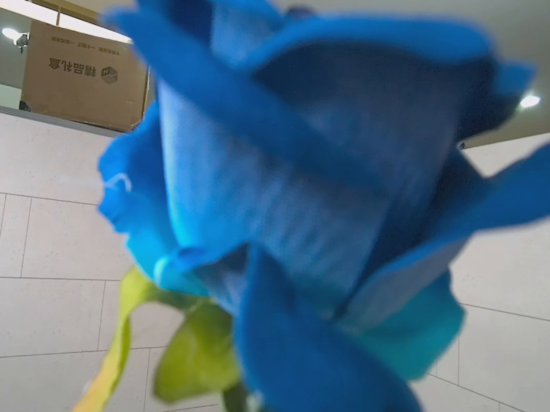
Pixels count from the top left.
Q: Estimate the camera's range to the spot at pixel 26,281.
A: 58.6 centimeters.
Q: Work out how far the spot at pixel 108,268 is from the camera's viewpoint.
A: 65.7 centimeters.
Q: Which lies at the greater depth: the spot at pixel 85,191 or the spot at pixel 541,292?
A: The spot at pixel 85,191.
